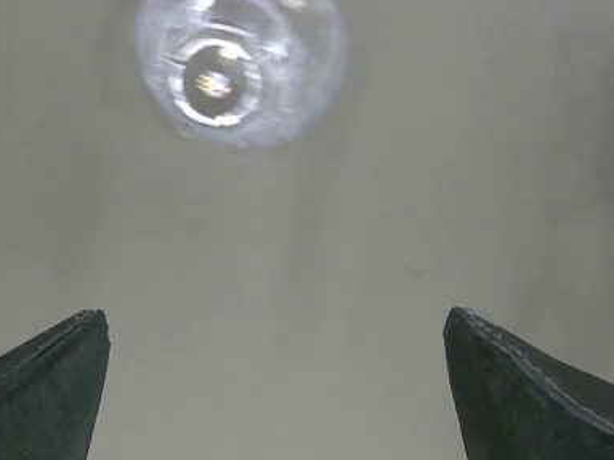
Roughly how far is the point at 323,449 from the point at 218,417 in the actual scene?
The estimated distance from the point at 218,417 to the point at 323,449 is 6.5 cm.

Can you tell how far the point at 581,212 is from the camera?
From where the picture was taken, the point at 581,212 is about 40.0 cm away.

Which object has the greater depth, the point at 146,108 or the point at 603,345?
When the point at 146,108 and the point at 603,345 are compared by camera distance, the farther is the point at 603,345.

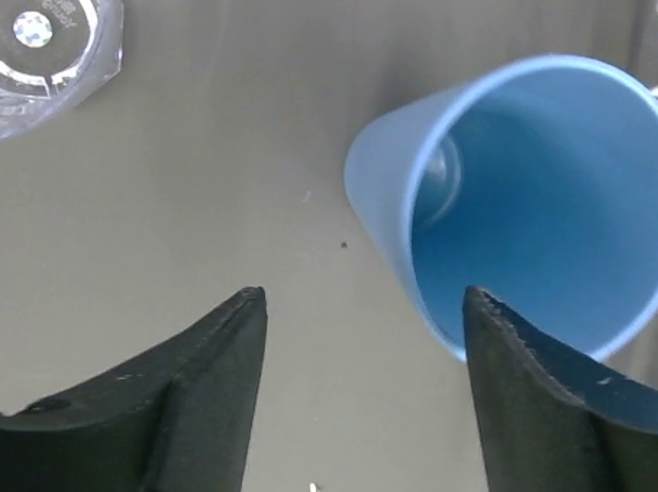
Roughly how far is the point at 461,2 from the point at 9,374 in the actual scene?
The estimated distance from the point at 9,374 to the point at 461,2 is 26.3 cm.

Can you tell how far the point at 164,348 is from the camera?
From where the picture was taken, the point at 164,348 is about 10.5 cm away.

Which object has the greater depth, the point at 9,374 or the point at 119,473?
When the point at 9,374 and the point at 119,473 are compared by camera distance, the farther is the point at 9,374.

